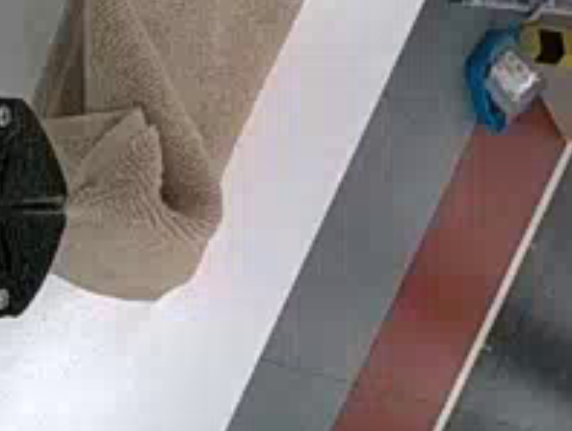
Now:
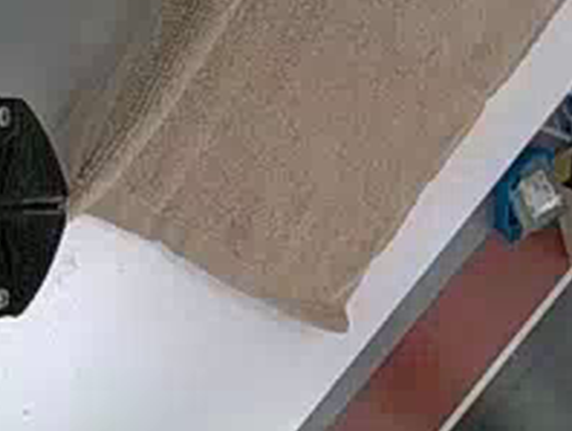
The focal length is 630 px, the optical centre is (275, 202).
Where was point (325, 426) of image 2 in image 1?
[361, 360]
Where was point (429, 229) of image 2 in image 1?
[350, 86]
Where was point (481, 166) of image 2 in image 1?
[390, 2]
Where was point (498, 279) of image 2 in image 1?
[496, 172]
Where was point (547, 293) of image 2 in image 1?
[549, 175]
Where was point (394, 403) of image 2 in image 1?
[424, 321]
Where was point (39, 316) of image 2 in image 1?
out of view
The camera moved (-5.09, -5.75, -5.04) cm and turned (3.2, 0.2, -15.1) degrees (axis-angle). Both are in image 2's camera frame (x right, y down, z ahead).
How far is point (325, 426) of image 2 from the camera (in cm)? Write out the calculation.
Same point in image 1: (361, 360)
Lens distortion: small
Without the rotation = (361, 360) rotated by (-3.2, -0.2, 15.1) degrees = (311, 415)
Parallax in x = 311 − 325 = -14 px
Pixels from centre = 311 − 275 = 36 px
Depth = (focal length × move right − pixels from centre × move ahead) / parallax = (630 × (-5.09) − 36 × (-5.04)) / (-14) = (-3206.7 − (-181.44)) / (-14) = -3025.26 / (-14) = 216.1 cm
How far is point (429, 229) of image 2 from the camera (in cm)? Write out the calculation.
Same point in image 1: (350, 86)
Lens distortion: small
Without the rotation = (350, 86) rotated by (-3.2, -0.2, 15.1) degrees = (370, 145)
Parallax in y = 145 − 229 = -84 px
Pixels from centre = 145 − 202 = -57 px
Depth = (focal length × move down − pixels from centre × move ahead) / parallax = (630 × (-5.75) − (-57) × (-5.04)) / (-84) = (-3622.5 − 287.28) / (-84) = -3909.78 / (-84) = 46.5 cm
